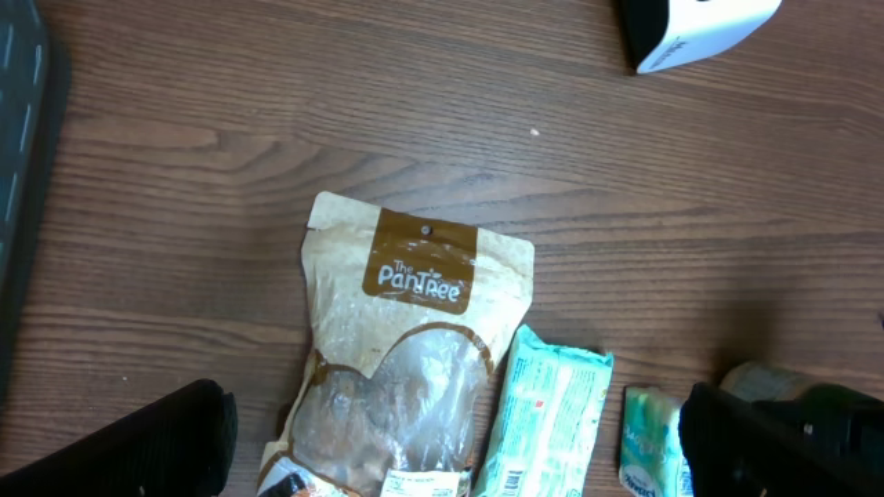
Dragging the mouse pointer from the PanTree snack pouch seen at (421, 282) to the teal packet seen at (557, 381) in this image, which way would it move, right or left? Answer: Right
Were the wrist camera rolled upside down about its lens axis, would the PanTree snack pouch show up to the left or right of the teal packet seen at (557, 381)? Answer: Right
